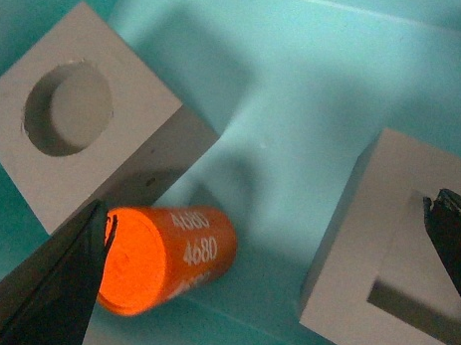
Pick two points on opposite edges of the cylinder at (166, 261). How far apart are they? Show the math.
Physical span ≈ 4.0 cm
Opposite edges: (165, 208), (168, 299)
Apparent span = √((168 - 165)² + (299 - 208)²) = 91 px
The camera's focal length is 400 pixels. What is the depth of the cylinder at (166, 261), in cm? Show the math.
Depth = focal length × physical span / apparent span = 400 × 4.0 / 91 = 17.6 cm
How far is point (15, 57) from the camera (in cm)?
23.9
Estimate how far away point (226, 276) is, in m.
0.24
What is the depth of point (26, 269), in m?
0.07
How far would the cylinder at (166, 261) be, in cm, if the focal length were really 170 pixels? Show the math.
Depth = focal length × physical span / apparent span = 170 × 4.0 / 91 = 7.5 cm
